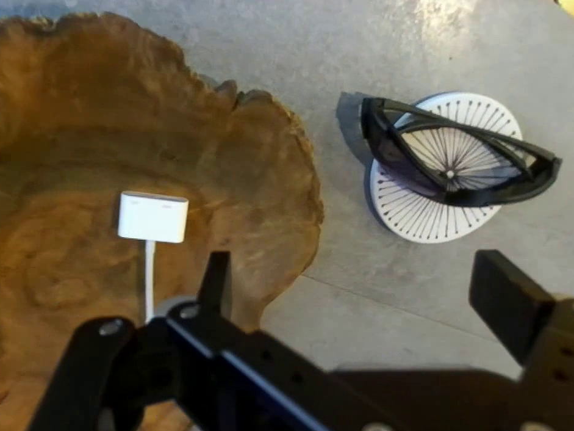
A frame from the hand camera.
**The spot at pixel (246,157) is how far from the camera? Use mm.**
242 mm.

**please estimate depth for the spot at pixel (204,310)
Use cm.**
11.7 cm.

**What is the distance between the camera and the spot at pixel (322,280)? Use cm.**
32.6 cm.

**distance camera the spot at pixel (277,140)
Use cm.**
23.0 cm.

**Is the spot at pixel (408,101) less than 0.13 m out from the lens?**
No.

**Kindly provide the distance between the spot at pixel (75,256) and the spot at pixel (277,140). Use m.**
0.146 m.

